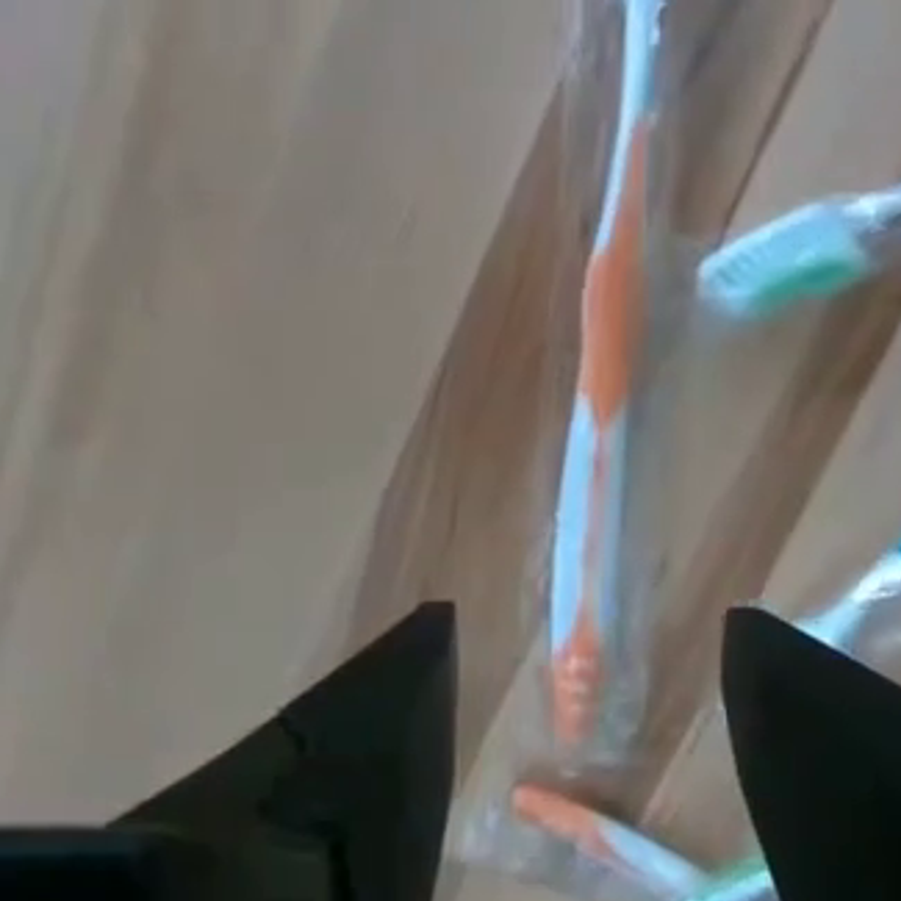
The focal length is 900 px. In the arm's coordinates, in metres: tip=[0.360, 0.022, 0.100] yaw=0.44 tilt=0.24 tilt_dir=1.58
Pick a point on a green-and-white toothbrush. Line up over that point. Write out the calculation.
Green-and-white toothbrush: at (833, 239)
Going straight down, the gripper lands at: (518, 539)
Gap right in the image ~ 0.065 m
Gap up in the image ~ 0.063 m
Image right, in the arm's axes = (cos(yaw), sin(yaw)) = (cos(0.44), sin(0.44)) = (0.905, 0.426)
Image up, in the arm's axes = (-sin(yaw), cos(yaw)) = (-0.426, 0.905)
Move = gap right * image right + gap up * image up = 0.065 * (0.905, 0.426) + 0.063 * (-0.426, 0.905) = (0.032, 0.085) m
New position = tip + move = (0.360, 0.022) + (0.032, 0.085) = (0.392, 0.107) m
Distance to move = sqrt(0.032**2 + 0.085**2) = 0.091 m
Lined up before moving (within 0.02 m)? 0.091 >= 0.02, so no
